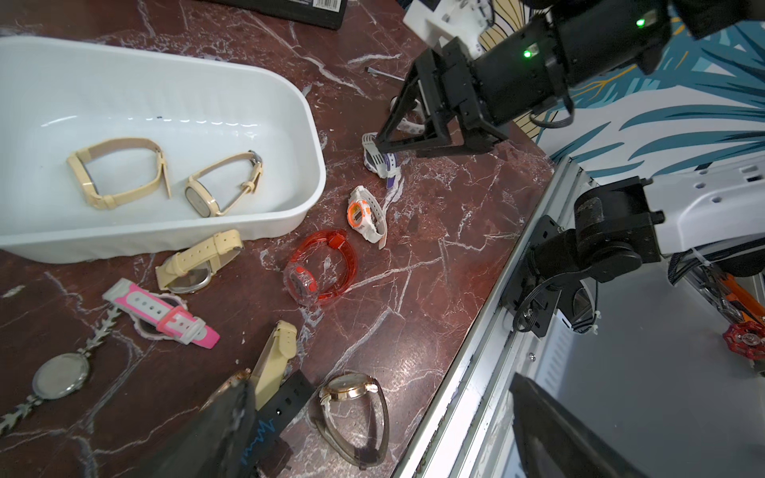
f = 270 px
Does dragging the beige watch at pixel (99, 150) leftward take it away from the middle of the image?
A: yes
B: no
A
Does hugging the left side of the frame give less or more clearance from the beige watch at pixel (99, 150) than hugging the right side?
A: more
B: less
B
